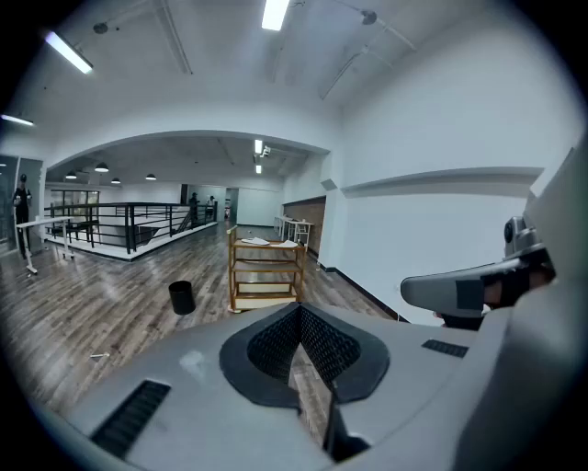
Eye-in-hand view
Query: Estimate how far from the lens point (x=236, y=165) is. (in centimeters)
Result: 519.2 cm
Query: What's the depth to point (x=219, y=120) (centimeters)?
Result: 159.8 cm
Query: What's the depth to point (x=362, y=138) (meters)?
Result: 1.684 m
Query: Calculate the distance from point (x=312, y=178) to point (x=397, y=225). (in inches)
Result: 105.7 in
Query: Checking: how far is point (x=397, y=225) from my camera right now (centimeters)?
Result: 136.9 cm
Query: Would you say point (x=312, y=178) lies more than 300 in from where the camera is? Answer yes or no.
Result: no
